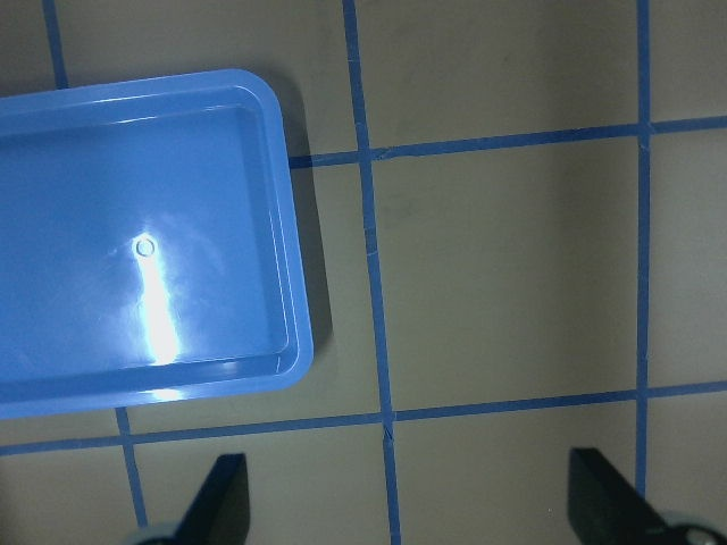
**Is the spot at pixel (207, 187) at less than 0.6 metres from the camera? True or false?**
true

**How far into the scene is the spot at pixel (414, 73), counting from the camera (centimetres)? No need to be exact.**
Close to 44 centimetres.

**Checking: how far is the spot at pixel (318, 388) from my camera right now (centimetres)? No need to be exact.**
Around 49 centimetres.

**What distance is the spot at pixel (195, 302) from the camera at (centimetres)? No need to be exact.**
The camera is 47 centimetres from the spot at pixel (195, 302).

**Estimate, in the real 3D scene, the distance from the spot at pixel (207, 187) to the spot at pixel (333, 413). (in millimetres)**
The distance is about 235 millimetres.

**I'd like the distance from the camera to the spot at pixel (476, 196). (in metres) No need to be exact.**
The depth is 0.46 metres.

